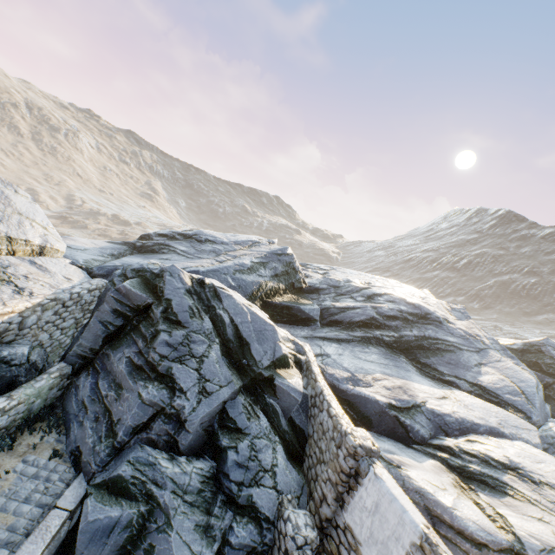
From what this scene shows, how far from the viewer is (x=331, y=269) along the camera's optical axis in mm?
23297

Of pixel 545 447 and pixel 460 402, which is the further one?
pixel 545 447

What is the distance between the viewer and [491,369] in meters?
15.0

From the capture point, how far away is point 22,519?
17.3ft

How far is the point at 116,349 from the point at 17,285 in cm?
386

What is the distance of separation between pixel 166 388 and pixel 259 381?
2.66 metres

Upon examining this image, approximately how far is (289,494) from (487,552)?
4.32 m

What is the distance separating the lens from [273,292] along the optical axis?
1497 cm

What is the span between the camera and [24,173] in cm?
7412

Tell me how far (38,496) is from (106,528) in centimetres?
182

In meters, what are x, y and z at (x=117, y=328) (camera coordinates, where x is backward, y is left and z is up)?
(-8.48, 4.89, -1.55)

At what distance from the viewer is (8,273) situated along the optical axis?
909 cm

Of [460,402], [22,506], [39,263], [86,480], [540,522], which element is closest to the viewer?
[22,506]

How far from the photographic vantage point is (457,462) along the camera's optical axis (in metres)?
8.49

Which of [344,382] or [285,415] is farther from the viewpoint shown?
[344,382]

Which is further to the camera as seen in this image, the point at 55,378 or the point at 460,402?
the point at 460,402

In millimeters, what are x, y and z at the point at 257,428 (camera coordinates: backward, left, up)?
(-7473, 549, -4075)

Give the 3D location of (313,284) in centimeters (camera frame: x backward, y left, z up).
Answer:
(-1862, -242, -49)

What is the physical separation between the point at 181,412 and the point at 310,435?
3.87m

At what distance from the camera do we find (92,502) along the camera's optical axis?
5.49 metres

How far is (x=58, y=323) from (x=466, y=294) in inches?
3580

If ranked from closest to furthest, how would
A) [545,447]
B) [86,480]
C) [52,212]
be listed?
[86,480] < [545,447] < [52,212]

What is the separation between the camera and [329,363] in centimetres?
1172
